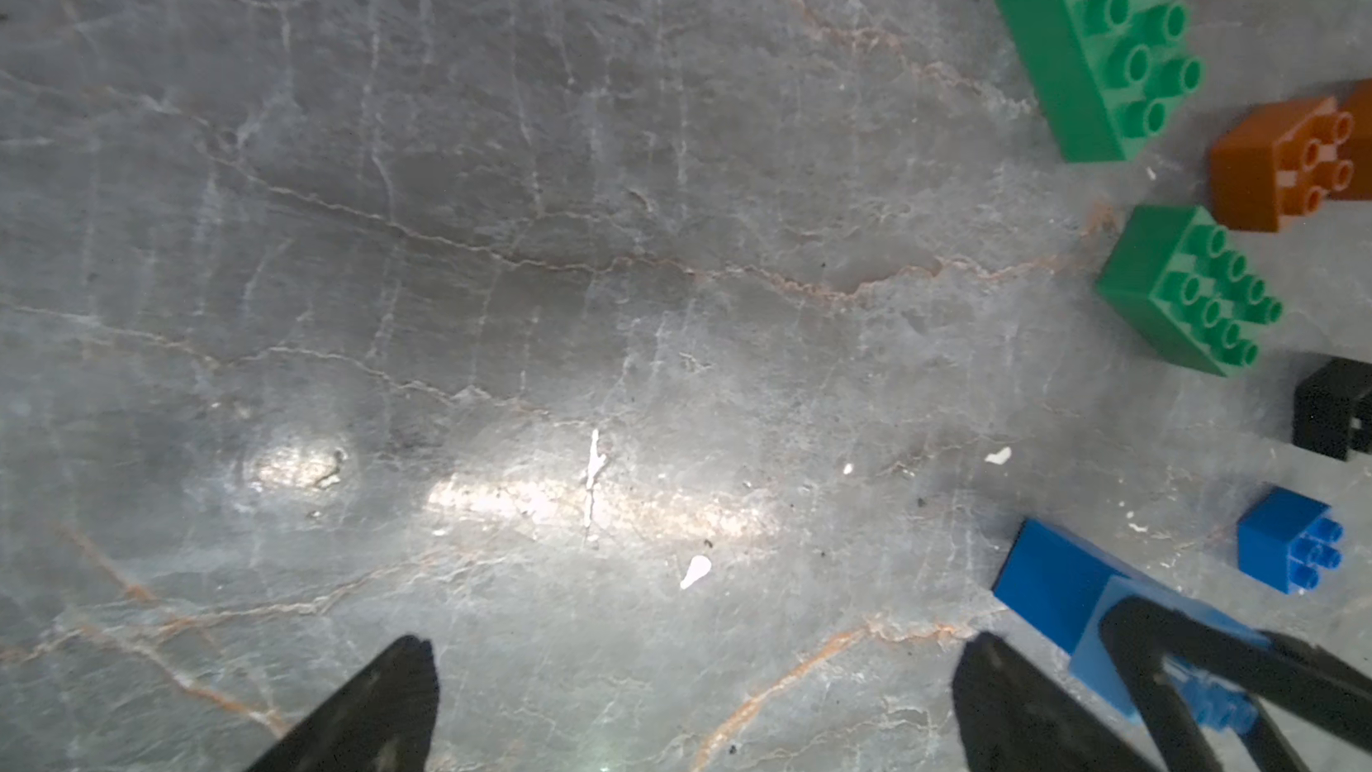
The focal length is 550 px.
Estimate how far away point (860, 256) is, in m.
0.158
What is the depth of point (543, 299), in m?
0.131
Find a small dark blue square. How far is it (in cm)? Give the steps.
Pixel: (1287, 538)
Endpoints: (1268, 585), (1311, 499)
Apparent span = sqrt((1311 - 1268)**2 + (585 - 499)**2) = 96 px
Physical span ~ 4.3 cm
Distance from the camera = focal length * physical span / apparent span = 550 * 4.3 / 96 = 24.6 cm
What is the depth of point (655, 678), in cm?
16.7
